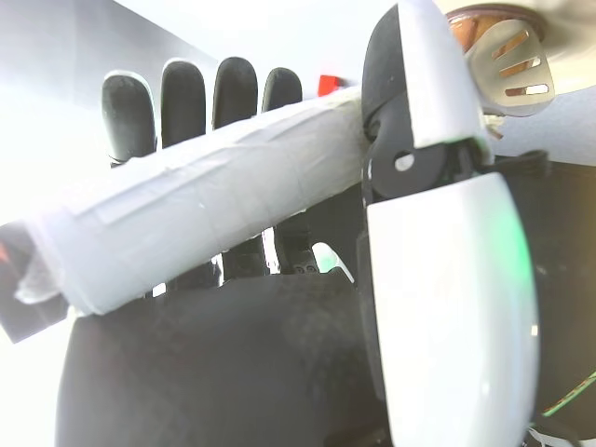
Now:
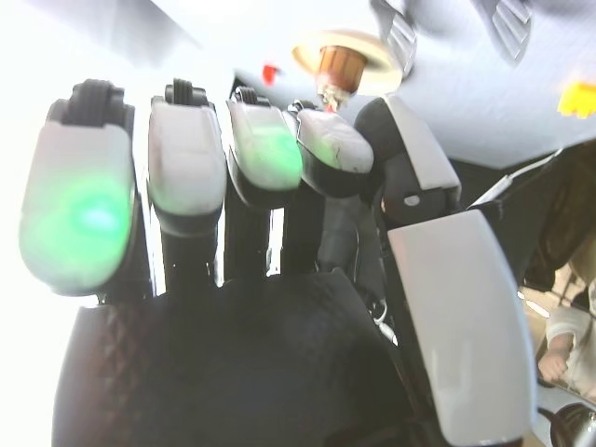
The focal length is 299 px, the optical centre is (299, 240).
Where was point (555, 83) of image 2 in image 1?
out of view
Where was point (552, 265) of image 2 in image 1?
out of view
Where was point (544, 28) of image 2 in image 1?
out of view
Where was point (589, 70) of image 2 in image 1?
out of view
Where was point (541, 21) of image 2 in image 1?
out of view
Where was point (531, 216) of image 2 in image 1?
out of view
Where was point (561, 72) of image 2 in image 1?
out of view
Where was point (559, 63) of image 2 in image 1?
out of view
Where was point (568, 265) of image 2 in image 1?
out of view
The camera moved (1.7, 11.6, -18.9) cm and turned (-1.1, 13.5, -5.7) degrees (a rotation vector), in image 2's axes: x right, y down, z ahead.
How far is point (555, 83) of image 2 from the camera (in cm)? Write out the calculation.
Match in image 1: out of view, so can't triangulate
Depth ≈ 28.6 cm
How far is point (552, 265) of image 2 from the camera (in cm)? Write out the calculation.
Match in image 1: out of view, so can't triangulate
Depth ≈ 102.7 cm
